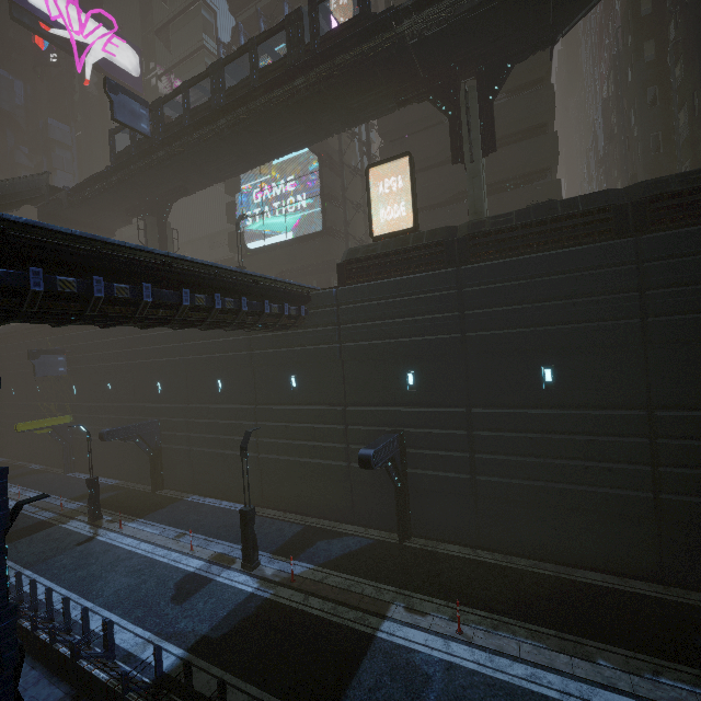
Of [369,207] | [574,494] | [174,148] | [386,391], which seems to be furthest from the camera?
[174,148]

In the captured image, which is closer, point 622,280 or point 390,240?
point 622,280

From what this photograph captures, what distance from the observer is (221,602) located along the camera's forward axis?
1262 centimetres

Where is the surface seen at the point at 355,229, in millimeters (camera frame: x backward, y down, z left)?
(-34469, -11902, -485)

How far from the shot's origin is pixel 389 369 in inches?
652

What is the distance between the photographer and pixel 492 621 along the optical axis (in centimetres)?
1092

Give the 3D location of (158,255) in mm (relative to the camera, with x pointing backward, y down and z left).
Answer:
(-10875, -2940, 5964)

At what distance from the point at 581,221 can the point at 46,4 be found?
196ft

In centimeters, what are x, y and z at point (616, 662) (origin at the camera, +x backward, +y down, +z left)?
(-929, 826, -704)

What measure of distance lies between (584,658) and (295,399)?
1465 centimetres

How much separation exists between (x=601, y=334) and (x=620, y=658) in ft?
31.2

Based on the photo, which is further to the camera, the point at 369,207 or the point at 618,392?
the point at 369,207

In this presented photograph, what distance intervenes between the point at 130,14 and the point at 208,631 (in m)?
72.9

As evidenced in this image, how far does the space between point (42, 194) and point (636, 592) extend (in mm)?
46082

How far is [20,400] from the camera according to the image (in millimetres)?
35375

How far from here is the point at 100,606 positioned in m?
12.9

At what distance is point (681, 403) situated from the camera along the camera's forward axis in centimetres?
1170

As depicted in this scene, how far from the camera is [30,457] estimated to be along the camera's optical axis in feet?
114

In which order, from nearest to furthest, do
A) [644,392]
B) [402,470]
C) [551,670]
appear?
[551,670] < [644,392] < [402,470]

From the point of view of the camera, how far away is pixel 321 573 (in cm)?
1391

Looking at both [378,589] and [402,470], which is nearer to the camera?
[378,589]

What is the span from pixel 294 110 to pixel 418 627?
25457mm

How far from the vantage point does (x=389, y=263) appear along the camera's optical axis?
1689cm
